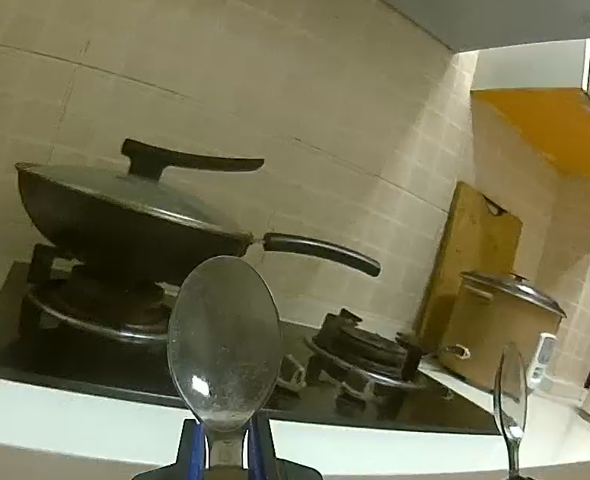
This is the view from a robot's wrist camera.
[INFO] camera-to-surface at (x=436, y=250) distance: 46.3 in
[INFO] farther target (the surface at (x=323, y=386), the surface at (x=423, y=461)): the surface at (x=323, y=386)
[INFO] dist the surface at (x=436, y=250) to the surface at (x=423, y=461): 32.0 in
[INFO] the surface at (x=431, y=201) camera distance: 45.0 in
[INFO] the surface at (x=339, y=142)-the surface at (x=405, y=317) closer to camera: the surface at (x=339, y=142)
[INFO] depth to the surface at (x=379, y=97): 40.5 in
